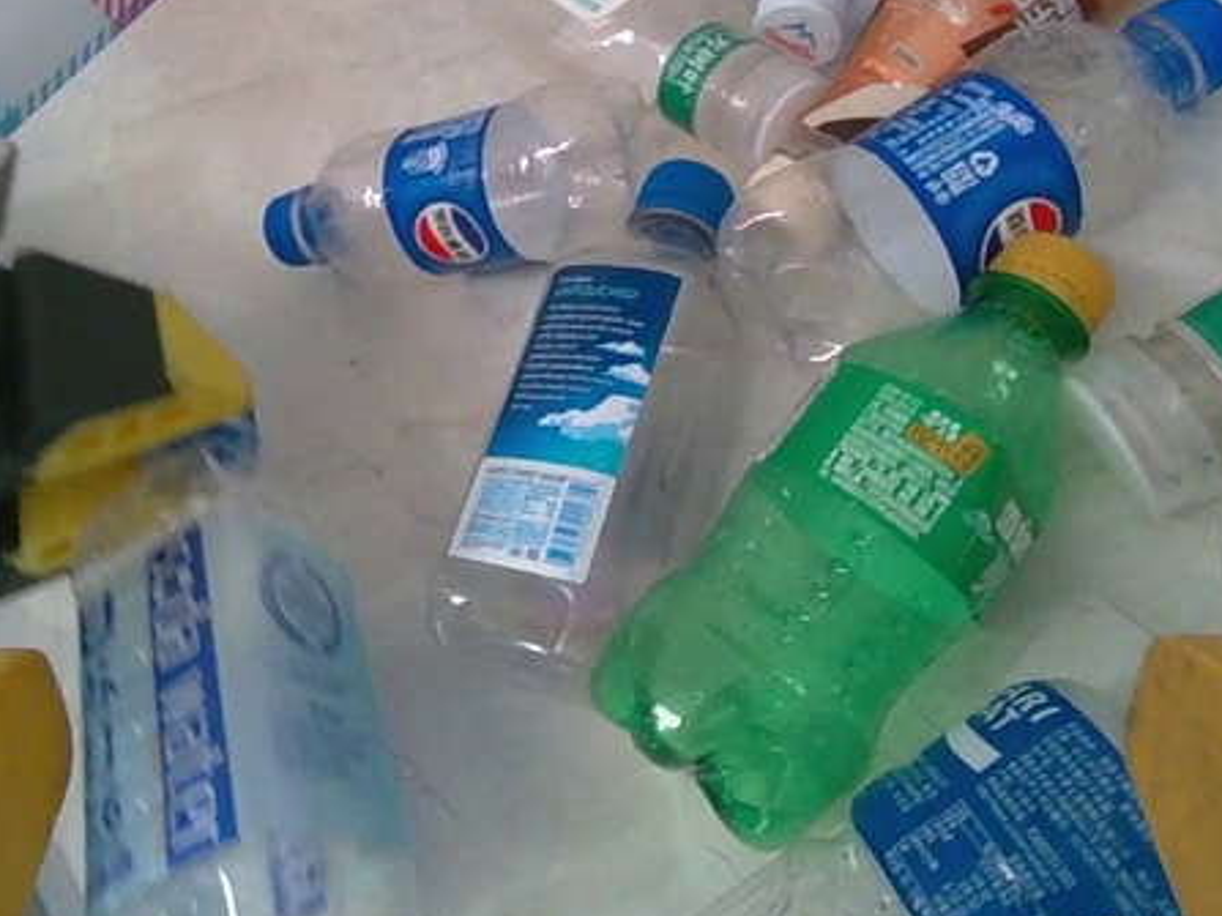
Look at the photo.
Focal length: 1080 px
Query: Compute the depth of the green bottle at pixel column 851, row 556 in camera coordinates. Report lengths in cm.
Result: roughly 22.9 centimeters
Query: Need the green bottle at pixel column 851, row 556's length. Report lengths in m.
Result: roughly 0.157 meters
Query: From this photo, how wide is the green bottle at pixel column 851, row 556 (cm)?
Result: roughly 5.6 centimeters
